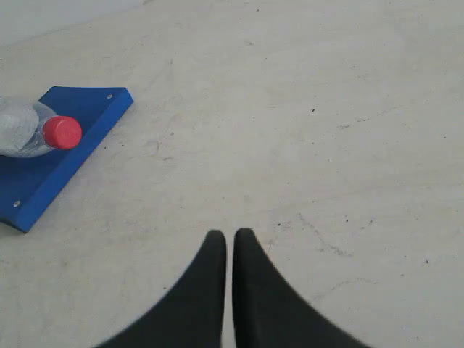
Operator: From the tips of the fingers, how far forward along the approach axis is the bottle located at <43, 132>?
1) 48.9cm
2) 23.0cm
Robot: 2)
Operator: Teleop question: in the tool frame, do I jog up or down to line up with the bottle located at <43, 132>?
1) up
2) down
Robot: 2)
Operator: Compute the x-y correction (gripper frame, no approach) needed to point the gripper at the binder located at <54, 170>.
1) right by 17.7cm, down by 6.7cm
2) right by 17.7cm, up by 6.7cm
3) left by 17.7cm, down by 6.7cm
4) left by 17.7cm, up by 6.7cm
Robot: 3)
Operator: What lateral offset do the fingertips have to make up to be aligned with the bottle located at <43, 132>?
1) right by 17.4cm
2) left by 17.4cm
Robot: 2)
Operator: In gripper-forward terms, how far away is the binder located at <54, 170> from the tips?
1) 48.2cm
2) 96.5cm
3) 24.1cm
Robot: 3)
